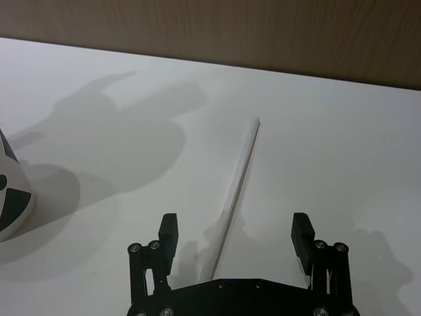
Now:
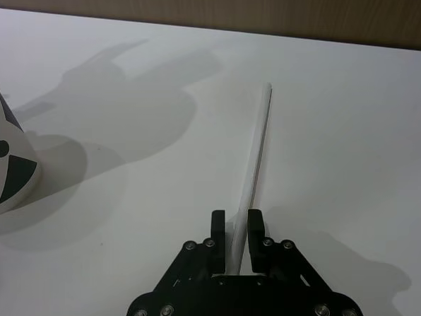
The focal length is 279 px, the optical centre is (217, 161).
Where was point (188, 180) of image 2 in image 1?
[178, 210]
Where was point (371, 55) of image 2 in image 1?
[343, 91]
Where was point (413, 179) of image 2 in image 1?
[382, 207]
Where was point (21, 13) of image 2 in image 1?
[12, 41]
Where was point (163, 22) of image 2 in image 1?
[152, 54]
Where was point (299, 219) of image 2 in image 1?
[281, 246]
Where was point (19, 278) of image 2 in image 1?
[12, 311]
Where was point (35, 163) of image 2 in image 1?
[30, 194]
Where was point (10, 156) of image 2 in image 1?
[7, 189]
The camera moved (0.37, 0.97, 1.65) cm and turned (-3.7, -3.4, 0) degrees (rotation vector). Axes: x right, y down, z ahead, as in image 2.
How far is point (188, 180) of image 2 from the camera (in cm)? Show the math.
In image 1: (178, 210)
Lens distortion: small
Without the rotation = (178, 210) rotated by (3.7, 3.4, 0) degrees = (195, 191)
Disparity in y = 191 − 180 = 11 px
Pixels from centre = 191 − 161 = 30 px
Depth = (focal length × move down − pixels from centre × move ahead) / disparity = (279 × 0.97 − 30 × 1.65) / 11 = (270.63 − 49.5) / 11 = 221.13 / 11 = 20.1 cm
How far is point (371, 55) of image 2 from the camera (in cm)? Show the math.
In image 1: (343, 91)
Lens distortion: small
Without the rotation = (343, 91) rotated by (3.7, 3.4, 0) degrees = (366, 69)
Disparity in y = 69 − 55 = 14 px
Pixels from centre = 69 − 161 = -92 px
Depth = (focal length × move down − pixels from centre × move ahead) / disparity = (279 × 0.97 − (-92) × 1.65) / 14 = (270.63 − (-151.8)) / 14 = 422.43 / 14 = 30.2 cm
